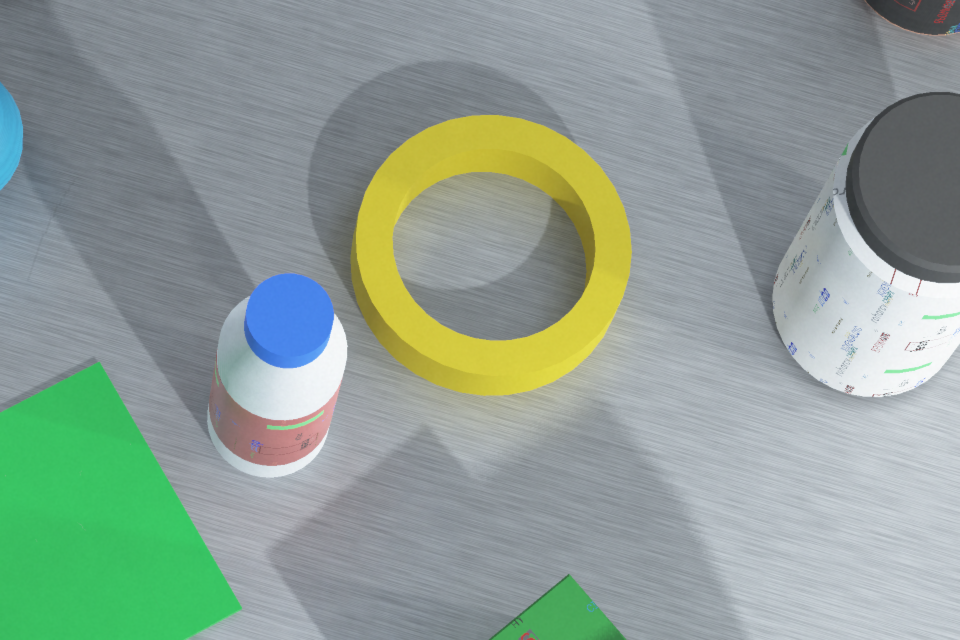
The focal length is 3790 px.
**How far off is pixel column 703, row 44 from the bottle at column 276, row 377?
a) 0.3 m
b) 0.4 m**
a

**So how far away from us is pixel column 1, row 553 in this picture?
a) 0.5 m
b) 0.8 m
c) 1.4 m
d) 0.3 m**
c

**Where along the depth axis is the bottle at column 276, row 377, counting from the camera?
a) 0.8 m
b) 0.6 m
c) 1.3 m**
c

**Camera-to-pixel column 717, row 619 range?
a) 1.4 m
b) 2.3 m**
a

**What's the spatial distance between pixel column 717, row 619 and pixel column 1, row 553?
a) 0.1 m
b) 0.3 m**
b

